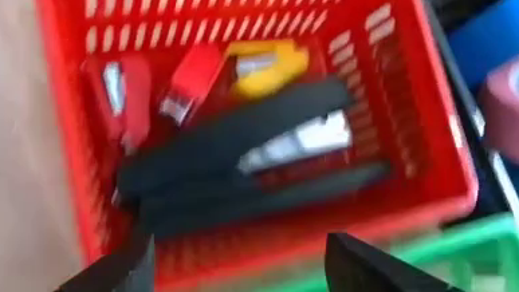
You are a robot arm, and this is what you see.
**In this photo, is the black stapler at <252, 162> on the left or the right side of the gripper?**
right

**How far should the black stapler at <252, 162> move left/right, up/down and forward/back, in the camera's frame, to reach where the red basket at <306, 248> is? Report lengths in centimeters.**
1.5 centimetres to the right, then 3.1 centimetres down, then 3.5 centimetres back

